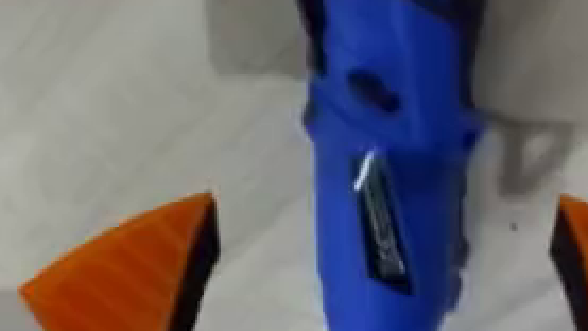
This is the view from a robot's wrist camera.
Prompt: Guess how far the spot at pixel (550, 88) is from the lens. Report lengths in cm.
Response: Approx. 25.1cm

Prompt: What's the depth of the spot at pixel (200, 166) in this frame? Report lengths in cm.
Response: Approx. 29.9cm

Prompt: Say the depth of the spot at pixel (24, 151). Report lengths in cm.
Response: Approx. 31.1cm

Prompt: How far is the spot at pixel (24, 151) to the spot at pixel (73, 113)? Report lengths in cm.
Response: Approx. 3.0cm

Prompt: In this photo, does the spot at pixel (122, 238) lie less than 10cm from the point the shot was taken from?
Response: No

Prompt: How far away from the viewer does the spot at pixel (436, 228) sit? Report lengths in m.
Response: Approx. 0.238m

